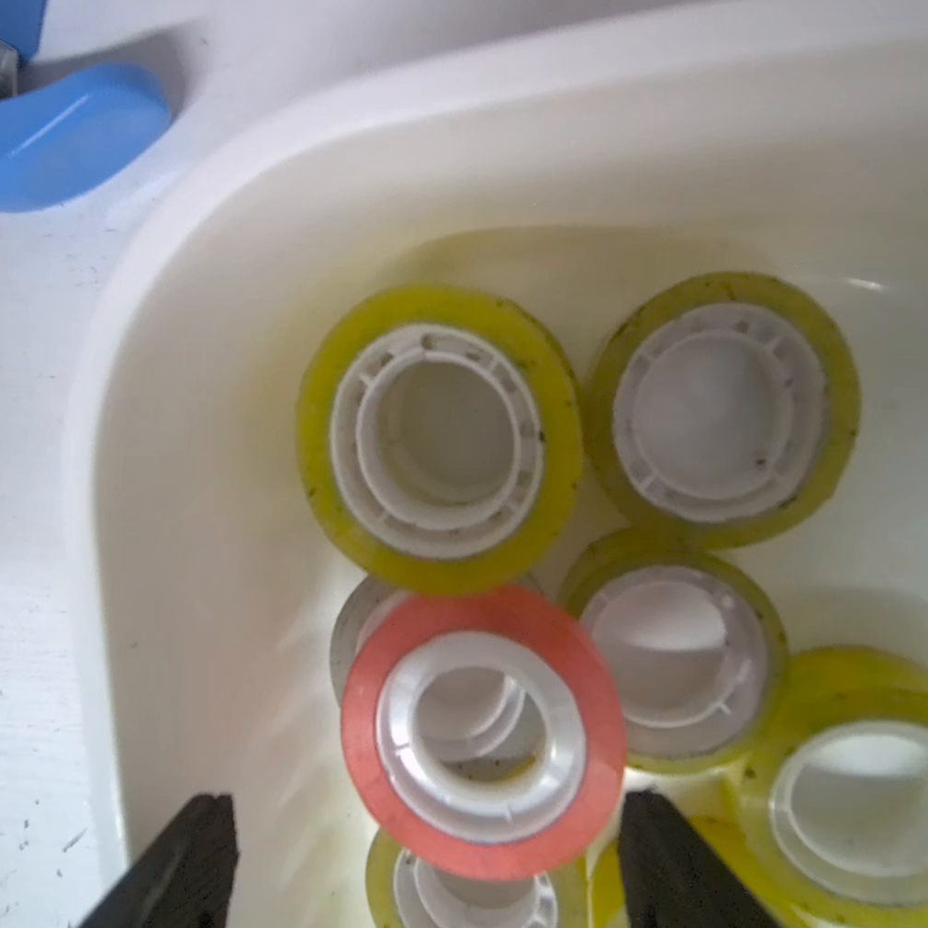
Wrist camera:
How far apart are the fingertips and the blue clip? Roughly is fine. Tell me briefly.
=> Estimated at 6 inches.
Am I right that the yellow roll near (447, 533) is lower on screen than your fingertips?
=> No.
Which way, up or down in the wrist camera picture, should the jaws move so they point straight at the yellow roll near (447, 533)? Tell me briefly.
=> Up, in the image.
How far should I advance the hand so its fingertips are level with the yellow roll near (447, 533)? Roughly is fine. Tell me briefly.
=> Estimated 1 inch.
